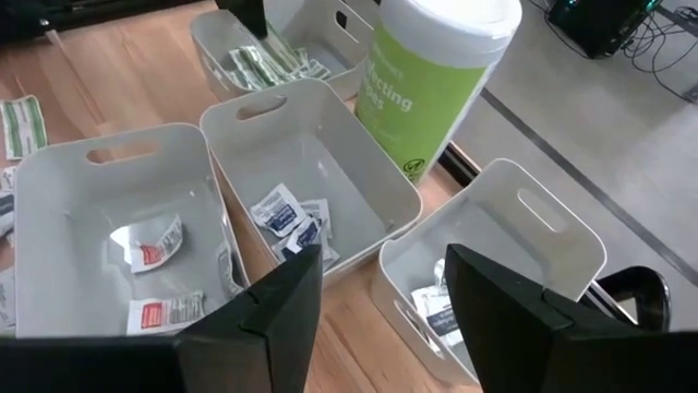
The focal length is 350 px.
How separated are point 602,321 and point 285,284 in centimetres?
6.0

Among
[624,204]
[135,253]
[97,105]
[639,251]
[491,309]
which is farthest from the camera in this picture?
[624,204]

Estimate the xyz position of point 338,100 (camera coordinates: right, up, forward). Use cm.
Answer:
(-1.8, 9.9, 36.7)

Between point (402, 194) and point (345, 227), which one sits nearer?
point (402, 194)

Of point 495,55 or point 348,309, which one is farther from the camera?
point 348,309

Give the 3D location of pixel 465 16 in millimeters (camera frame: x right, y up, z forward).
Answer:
(76, 125, 244)

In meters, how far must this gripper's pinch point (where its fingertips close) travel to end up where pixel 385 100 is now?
0.224

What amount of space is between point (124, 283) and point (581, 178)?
1895 millimetres

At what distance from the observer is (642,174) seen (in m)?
1.782

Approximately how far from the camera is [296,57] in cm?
49.6

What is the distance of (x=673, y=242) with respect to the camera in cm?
157.5

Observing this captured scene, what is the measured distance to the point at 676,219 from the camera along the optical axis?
1.653 metres

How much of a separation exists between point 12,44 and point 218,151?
313mm

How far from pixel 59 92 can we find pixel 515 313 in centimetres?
52.0

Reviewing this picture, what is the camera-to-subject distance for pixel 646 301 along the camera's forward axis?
359 mm

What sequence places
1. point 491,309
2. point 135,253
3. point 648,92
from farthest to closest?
1. point 648,92
2. point 135,253
3. point 491,309

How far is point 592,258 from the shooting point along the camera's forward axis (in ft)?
1.079

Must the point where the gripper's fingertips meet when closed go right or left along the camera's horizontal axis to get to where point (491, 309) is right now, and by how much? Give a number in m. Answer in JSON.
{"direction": "right", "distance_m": 0.019}

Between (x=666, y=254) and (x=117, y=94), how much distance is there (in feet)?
6.646

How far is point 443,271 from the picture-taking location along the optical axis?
0.354 meters

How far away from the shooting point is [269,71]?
0.441 meters

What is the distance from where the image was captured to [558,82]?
6.783 ft

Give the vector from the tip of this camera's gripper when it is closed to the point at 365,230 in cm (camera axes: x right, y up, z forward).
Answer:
(0.0, -1.9, 26.9)

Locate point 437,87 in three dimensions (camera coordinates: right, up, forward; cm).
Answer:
(6.5, 8.5, 27.7)

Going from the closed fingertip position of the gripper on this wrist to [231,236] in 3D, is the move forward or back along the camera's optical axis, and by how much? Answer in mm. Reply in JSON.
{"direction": "forward", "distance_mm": 185}

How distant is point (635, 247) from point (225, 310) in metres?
1.924

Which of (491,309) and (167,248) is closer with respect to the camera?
(491,309)
